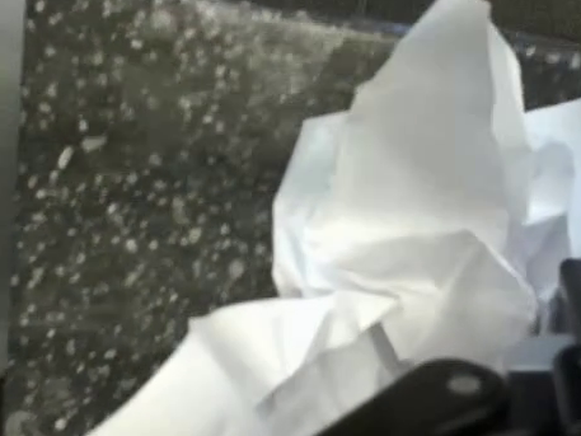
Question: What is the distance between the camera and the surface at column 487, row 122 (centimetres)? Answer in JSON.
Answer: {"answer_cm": 15.8}

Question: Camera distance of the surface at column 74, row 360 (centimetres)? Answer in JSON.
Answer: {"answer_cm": 21.8}

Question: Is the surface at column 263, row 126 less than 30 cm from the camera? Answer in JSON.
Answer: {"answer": true}

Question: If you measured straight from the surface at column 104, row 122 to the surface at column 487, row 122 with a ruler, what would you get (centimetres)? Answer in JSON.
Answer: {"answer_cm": 8.5}

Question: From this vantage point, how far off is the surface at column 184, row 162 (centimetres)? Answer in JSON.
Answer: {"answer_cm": 20.1}

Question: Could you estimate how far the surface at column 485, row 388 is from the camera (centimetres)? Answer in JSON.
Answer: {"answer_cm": 11.7}

